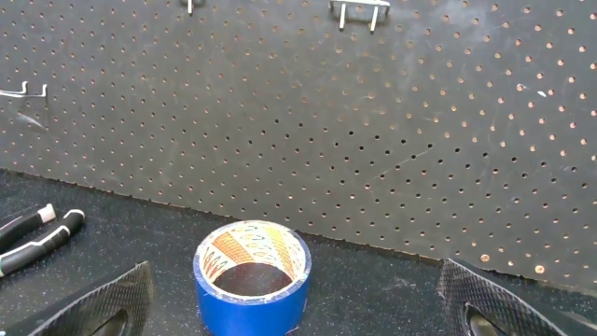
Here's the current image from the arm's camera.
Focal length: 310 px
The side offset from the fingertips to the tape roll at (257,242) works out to 3.8 cm to the left.
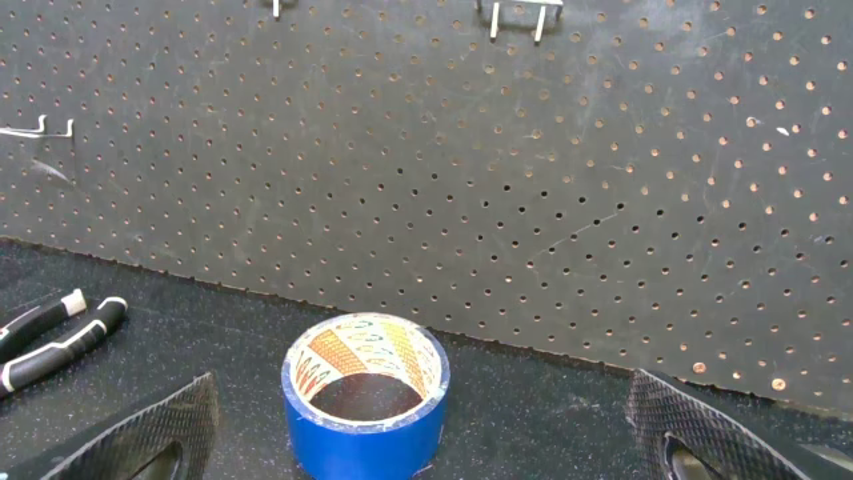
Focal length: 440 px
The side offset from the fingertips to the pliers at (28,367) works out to 24.8 cm to the left.
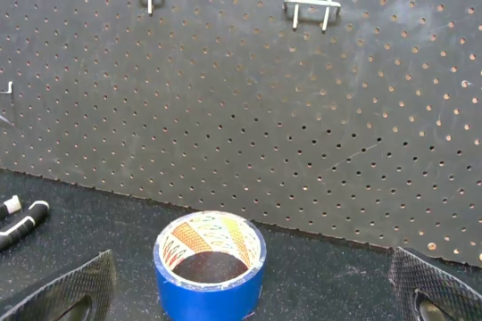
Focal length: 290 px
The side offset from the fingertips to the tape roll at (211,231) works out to 4.4 cm to the left.
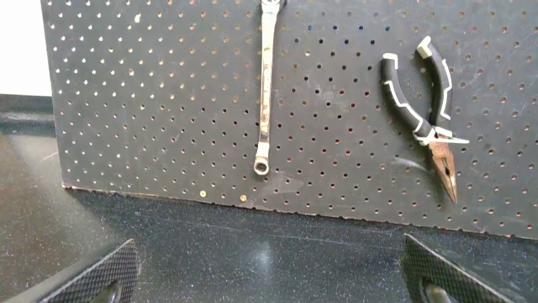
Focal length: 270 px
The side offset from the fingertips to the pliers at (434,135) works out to 16.4 cm to the right.
